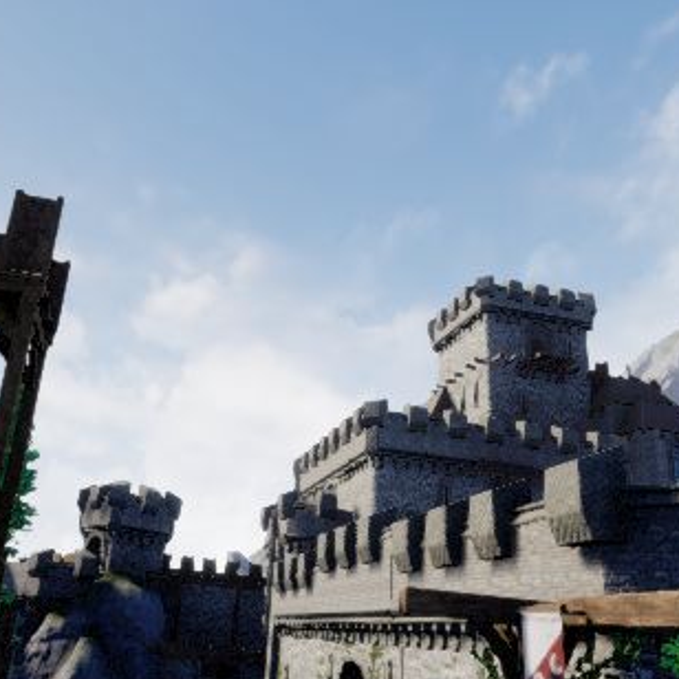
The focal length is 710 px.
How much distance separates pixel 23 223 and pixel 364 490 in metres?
39.3

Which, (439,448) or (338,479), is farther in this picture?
(338,479)

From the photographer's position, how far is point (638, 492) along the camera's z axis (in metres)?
16.7

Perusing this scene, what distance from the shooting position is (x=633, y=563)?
641 inches

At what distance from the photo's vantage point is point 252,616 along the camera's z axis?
191 ft

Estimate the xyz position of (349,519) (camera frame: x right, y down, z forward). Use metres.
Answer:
(0.54, 13.66, 53.10)

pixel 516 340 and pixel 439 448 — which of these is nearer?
pixel 439 448

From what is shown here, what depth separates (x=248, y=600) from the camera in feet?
192

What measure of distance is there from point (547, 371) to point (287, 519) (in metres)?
26.9

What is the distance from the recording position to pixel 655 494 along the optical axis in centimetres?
1656

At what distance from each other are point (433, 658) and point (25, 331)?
1758 cm

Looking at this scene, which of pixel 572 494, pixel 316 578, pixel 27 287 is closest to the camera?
pixel 27 287

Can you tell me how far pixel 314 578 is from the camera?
122 feet

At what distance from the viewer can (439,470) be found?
5204 centimetres

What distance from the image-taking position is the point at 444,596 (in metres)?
9.52

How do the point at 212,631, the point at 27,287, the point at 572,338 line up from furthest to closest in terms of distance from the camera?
the point at 572,338 → the point at 212,631 → the point at 27,287

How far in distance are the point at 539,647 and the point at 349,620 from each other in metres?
24.2

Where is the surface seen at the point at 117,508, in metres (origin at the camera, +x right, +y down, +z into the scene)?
(-17.72, 13.50, 53.80)

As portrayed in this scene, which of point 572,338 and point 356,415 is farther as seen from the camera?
point 572,338

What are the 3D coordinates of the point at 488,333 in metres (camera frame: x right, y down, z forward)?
(12.78, -0.29, 64.76)

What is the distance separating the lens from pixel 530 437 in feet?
178

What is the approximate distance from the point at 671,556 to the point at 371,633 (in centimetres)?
1668

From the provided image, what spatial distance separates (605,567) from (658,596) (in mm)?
9553
